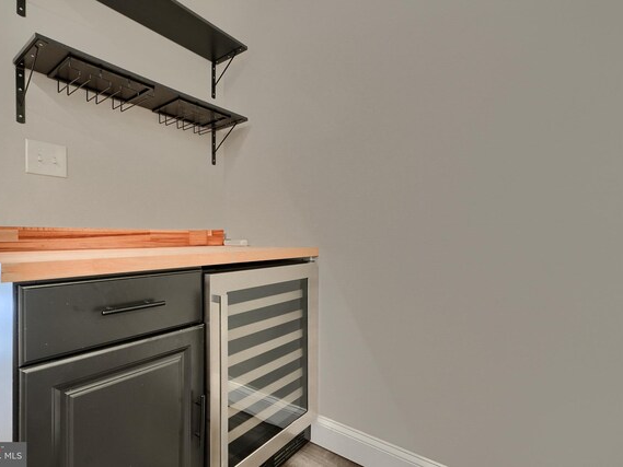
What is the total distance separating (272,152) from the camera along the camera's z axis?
162 cm

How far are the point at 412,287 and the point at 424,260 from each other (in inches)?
4.1

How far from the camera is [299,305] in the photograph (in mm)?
1396

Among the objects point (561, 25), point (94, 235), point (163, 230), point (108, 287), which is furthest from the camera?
point (163, 230)

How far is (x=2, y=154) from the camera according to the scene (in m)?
1.08

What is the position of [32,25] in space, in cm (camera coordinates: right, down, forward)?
(-97, -72, 114)

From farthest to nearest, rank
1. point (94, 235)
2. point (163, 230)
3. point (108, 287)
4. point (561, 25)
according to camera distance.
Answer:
point (163, 230), point (94, 235), point (561, 25), point (108, 287)

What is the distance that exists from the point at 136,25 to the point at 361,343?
1.65 m

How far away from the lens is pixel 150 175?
4.93 ft

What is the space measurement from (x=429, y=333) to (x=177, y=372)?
815 mm

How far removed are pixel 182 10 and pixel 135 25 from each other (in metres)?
0.25

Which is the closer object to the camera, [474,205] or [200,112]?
[474,205]

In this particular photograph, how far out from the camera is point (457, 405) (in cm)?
113

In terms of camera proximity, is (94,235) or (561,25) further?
(94,235)

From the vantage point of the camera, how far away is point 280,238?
1.58m

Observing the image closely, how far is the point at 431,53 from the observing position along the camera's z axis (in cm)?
119

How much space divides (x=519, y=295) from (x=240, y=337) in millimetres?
874

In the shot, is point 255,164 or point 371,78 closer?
point 371,78

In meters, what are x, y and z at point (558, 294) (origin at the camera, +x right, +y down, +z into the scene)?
(0.69, 0.17, 0.98)

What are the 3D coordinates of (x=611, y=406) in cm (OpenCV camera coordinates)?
(78, 45, 91)

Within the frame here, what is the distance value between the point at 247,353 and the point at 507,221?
0.93m

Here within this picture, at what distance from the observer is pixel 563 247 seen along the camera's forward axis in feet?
3.19

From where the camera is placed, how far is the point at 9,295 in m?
0.65
